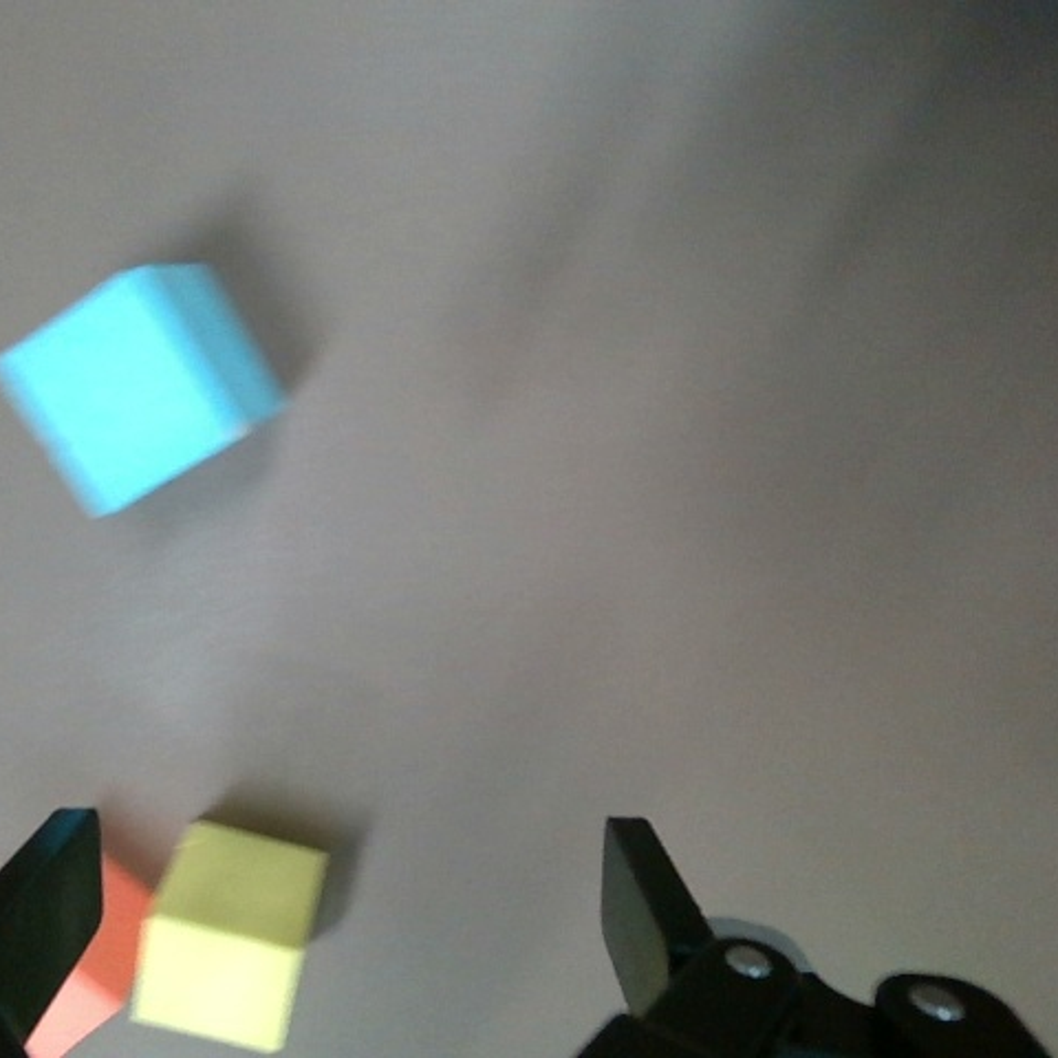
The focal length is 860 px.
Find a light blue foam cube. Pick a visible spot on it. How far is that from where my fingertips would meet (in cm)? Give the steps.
Where the fingertips would meet: pixel (354, 861), depth ≈ 16.4 cm
Light blue foam cube: pixel (148, 375), depth ≈ 27.4 cm
Forward = object depth - fingertip depth = 27.4 - 16.4 = 11.0 cm
Right of the fingertips ≈ -7.3 cm
Down from the fingertips ≈ -11.4 cm
Distance = sqrt(forward^2 + right^2 + down^2) = sqrt(11.0^2 + (-7.3)^2 + (-11.4)^2) = 17.4 cm
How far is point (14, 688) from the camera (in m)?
0.382
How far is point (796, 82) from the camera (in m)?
0.280
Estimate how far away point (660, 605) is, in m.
0.344
